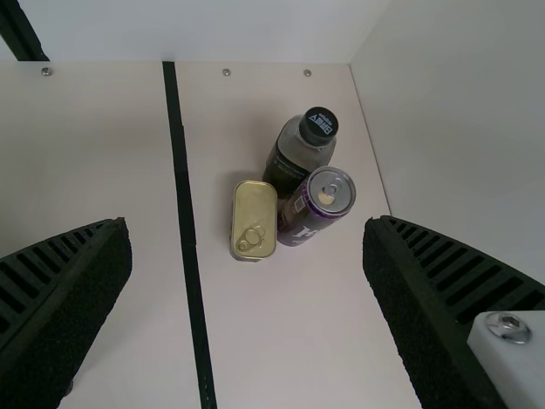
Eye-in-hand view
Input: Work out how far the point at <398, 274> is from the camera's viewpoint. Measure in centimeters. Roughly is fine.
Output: The point at <398, 274> sits about 8 cm away.
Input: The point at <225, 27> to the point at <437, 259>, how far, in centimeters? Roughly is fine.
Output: Roughly 50 cm.
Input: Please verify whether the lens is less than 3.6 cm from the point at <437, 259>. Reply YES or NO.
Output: NO
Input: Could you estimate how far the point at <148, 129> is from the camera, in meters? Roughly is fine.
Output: Roughly 0.49 m from the viewpoint.
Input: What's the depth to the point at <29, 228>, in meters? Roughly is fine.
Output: Estimated at 0.41 m.
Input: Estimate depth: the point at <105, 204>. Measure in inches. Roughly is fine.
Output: It's 17 in away.
